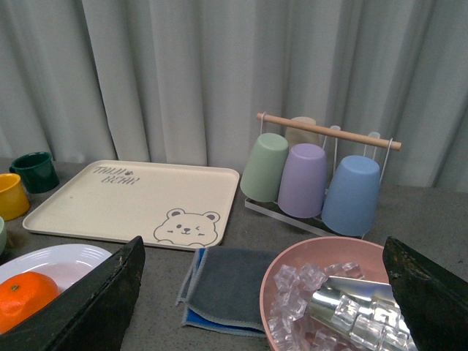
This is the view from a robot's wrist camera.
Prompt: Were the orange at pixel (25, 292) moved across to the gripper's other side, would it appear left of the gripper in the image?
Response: no

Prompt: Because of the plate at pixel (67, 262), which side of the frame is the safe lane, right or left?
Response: right

